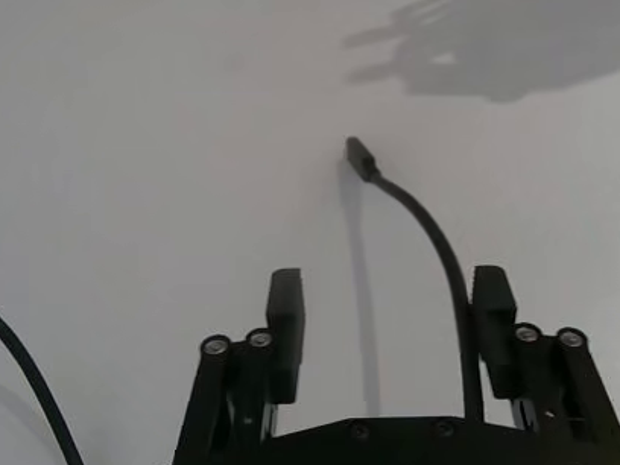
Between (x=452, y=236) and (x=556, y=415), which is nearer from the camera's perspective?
(x=556, y=415)

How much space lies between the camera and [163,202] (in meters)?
0.27

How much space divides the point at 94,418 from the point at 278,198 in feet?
0.37

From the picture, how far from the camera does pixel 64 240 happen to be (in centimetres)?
27.6

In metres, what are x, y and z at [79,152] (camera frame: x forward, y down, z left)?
(0.301, -0.039, 0.111)

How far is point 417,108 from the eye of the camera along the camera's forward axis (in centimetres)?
26.7

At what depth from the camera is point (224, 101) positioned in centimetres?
29.7

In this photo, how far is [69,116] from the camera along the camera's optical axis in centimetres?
31.6

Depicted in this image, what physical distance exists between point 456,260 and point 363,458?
13.1 cm

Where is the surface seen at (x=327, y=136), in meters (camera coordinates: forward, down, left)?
(0.272, -0.044, -0.008)

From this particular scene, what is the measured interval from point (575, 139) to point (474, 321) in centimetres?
12.5

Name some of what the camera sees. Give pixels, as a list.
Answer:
- cord (441,254)

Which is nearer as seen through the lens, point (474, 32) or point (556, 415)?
point (556, 415)

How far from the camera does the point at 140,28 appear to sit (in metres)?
0.34

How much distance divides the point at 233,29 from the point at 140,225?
12.1 centimetres

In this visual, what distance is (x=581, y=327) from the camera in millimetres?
204

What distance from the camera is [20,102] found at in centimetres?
33.0
